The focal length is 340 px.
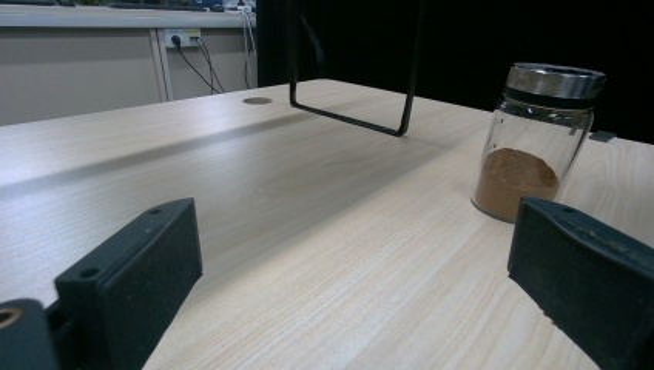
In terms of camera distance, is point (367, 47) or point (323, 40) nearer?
point (367, 47)

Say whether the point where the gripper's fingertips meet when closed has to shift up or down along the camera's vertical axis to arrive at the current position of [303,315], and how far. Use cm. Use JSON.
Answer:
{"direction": "down", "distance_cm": 5.8}

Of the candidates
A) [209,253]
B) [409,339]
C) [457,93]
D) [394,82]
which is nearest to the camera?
[409,339]

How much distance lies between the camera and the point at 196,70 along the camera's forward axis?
5.398ft

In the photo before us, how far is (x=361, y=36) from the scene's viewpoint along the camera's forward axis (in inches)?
52.54

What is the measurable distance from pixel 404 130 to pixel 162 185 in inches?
10.94

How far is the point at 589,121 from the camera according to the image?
219 mm

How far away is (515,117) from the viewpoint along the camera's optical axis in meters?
0.227

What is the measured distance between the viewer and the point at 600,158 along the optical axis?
1.255ft

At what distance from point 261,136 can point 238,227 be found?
190 mm

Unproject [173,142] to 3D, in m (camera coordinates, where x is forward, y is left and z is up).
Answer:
(0.372, 0.171, 0.047)

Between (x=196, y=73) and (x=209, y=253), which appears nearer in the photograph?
(x=209, y=253)

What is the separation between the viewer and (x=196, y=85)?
1670mm

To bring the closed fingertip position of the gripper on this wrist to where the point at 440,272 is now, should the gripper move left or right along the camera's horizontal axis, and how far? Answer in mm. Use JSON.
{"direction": "right", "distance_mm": 59}

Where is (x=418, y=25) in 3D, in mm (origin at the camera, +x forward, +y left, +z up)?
(361, -100, 173)

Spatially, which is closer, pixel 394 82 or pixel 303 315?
pixel 303 315

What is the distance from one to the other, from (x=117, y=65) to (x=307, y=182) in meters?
1.493

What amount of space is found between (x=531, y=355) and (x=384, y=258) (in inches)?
3.44

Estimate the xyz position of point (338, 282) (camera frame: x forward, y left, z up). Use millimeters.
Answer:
(189, -7, -55)

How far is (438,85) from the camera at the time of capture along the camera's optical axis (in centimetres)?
117.2

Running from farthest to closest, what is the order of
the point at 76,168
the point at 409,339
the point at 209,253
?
the point at 76,168
the point at 209,253
the point at 409,339

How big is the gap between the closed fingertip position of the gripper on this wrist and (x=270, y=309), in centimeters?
8.8

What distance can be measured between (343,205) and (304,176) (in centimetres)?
6.0

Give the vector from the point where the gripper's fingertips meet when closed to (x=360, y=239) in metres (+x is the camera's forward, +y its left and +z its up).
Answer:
(0.112, -0.013, -0.030)

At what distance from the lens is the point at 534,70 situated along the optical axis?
0.212m

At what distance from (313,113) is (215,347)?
15.39 inches

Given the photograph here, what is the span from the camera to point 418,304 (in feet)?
0.579
